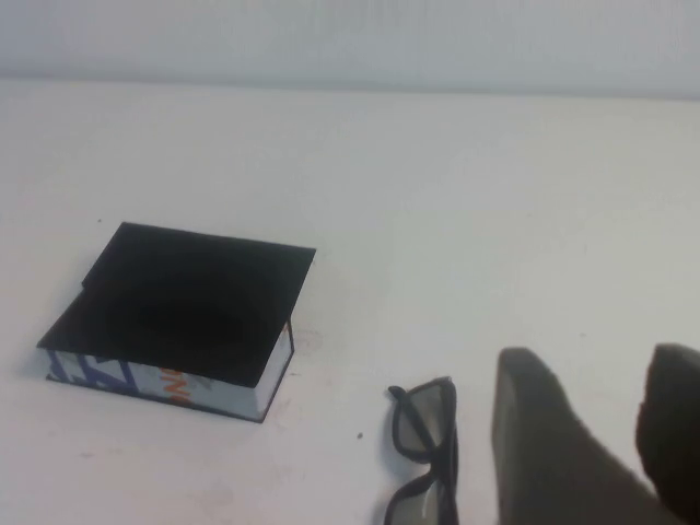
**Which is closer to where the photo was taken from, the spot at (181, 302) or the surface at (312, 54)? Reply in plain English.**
Of the spot at (181, 302) and the surface at (312, 54), the one in front from the camera's view is the spot at (181, 302).

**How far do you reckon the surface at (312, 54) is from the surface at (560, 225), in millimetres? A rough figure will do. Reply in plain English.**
The direct distance between the surface at (312, 54) and the surface at (560, 225) works out to 355 mm.

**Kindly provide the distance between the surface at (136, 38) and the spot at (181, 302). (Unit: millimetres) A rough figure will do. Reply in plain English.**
Measured in 3D, the distance from the surface at (136, 38) to the spot at (181, 302) is 440 mm.

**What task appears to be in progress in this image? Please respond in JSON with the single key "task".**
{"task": "The gripper appears to be approaching the glasses, possibly to pick them up."}

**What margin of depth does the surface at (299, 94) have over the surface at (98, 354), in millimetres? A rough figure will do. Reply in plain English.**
The depth offset of the surface at (299, 94) relative to the surface at (98, 354) is 352 mm.

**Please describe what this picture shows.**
The picture shows a white surface bearing a block-like object with a black top and printed white sides, a pair of dark-framed glasses, and the blurred dark fingers of a gripper at the lower right.

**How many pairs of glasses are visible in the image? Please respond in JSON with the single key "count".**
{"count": 1}

